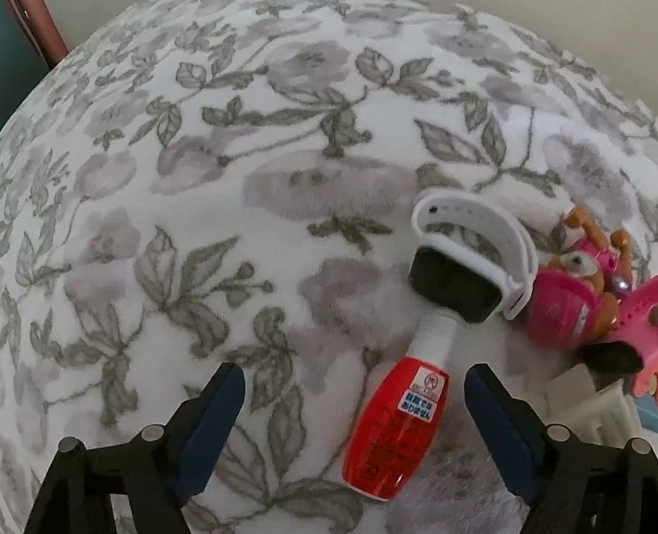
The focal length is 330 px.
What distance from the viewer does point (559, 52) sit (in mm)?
203

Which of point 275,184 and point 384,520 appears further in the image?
point 275,184

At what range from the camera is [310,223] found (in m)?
0.149

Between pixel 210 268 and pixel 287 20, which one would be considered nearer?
pixel 210 268

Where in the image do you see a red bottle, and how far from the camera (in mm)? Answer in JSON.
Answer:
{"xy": [399, 427], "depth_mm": 98}

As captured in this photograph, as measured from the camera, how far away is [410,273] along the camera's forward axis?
5.15 inches

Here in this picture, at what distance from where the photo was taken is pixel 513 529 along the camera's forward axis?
3.54 inches

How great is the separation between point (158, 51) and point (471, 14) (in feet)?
1.037

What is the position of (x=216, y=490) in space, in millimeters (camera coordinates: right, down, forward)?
(-51, 95, 109)

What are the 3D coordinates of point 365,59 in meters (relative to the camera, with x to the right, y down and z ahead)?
(0.023, -0.150, 0.198)

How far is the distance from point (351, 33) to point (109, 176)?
0.213 meters

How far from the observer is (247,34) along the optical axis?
0.231 metres

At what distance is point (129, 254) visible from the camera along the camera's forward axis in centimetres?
15.3

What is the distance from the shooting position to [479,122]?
168 millimetres

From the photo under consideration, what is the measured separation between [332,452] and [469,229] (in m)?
0.117

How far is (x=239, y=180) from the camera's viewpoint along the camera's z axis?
15.9 cm

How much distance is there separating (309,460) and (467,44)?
302mm

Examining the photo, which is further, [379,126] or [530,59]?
[530,59]
